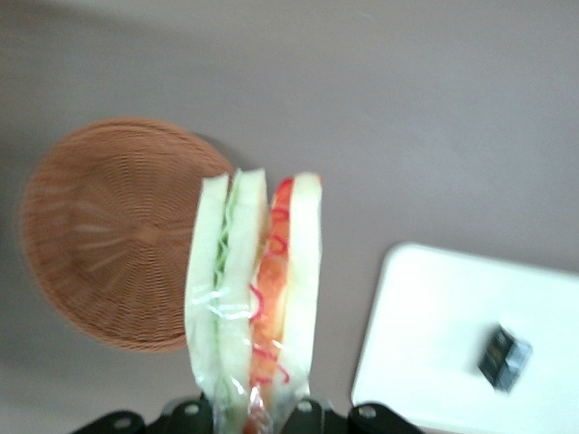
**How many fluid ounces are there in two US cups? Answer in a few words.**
16 fluid ounces

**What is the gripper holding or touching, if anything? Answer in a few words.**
Wrapped sandwiches in clear plastic

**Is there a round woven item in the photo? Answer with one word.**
Yes

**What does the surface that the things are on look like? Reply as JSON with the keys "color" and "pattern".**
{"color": "grey", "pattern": "plain"}

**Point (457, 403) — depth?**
The distance between the lens and point (457, 403) is 545 mm.

